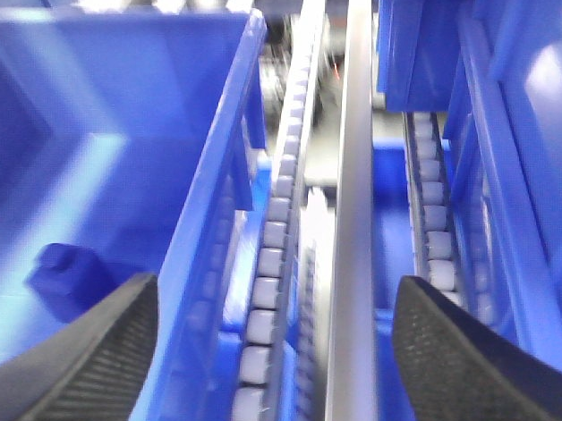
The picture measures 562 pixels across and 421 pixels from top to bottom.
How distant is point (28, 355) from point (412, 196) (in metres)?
0.495

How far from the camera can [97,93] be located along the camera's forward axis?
55.5cm

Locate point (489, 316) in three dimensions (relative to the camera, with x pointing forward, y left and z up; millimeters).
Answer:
(361, -167, -85)

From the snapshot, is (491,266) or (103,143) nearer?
(491,266)

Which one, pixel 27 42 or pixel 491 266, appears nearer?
pixel 491 266

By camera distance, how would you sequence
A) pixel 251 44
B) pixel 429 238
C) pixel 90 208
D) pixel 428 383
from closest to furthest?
pixel 428 383
pixel 251 44
pixel 429 238
pixel 90 208

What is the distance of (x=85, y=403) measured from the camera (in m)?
0.078

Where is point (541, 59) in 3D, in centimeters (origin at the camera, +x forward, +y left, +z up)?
(27.7, -16.3, 9.5)

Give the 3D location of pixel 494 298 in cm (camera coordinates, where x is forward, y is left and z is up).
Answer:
(35.0, -16.6, -6.8)

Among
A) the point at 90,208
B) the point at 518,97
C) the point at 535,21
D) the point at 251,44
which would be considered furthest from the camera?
the point at 90,208

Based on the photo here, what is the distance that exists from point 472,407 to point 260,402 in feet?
1.005

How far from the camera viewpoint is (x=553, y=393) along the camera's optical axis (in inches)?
2.66

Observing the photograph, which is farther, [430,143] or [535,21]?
[430,143]

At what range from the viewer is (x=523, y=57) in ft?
1.005

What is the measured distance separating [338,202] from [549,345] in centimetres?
27.8

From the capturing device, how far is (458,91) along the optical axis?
0.477m

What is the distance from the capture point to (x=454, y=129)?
52.0cm

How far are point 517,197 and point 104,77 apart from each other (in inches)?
18.46

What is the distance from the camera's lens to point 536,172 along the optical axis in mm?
278

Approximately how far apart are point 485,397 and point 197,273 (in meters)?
0.212

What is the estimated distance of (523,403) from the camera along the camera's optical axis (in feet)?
0.216

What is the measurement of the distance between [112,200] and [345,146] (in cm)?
28.9

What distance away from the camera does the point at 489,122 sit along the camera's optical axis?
33.1cm
